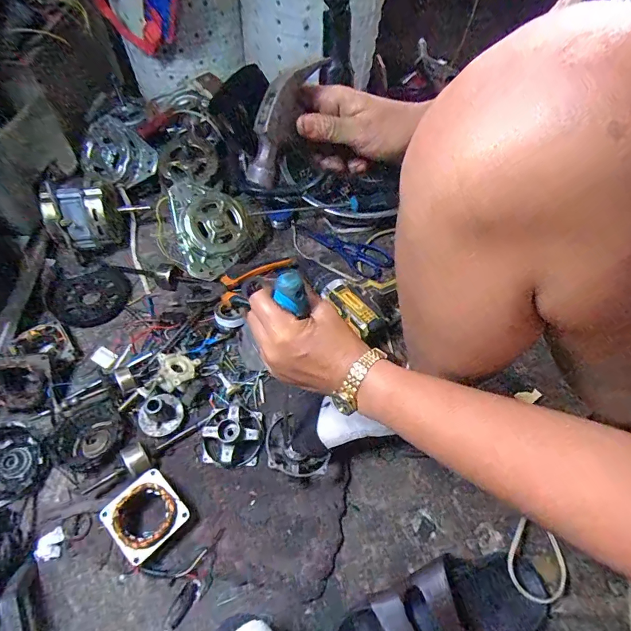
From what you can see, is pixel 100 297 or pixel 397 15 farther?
pixel 397 15

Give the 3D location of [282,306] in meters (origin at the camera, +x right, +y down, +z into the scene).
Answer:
(-0.028, -0.008, 0.335)

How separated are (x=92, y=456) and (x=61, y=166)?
53.2 cm

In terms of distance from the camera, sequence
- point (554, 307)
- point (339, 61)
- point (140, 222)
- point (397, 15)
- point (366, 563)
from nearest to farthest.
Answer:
point (554, 307)
point (366, 563)
point (339, 61)
point (140, 222)
point (397, 15)

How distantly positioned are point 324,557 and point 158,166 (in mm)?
701

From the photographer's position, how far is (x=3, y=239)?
0.615 m

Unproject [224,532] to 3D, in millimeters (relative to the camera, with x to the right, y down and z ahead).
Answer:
(-112, 265, 476)

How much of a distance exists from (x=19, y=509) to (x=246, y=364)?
33.1cm

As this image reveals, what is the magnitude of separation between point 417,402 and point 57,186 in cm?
64.2

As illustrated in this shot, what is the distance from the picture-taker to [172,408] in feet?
1.776

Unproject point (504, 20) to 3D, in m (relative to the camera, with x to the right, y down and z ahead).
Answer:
(0.459, -0.717, 0.944)

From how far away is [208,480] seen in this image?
504 millimetres

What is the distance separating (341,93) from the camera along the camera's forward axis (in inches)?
12.48

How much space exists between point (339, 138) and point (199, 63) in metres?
0.642

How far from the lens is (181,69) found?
769mm

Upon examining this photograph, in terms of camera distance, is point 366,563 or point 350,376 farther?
point 366,563

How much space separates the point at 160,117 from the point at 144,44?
0.119 metres

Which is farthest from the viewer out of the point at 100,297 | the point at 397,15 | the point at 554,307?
the point at 397,15

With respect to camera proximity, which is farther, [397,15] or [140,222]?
[397,15]

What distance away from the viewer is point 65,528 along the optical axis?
18.06 inches

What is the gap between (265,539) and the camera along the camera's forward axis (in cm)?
47.7

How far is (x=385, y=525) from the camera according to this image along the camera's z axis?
0.498 m

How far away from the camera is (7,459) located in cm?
51.0
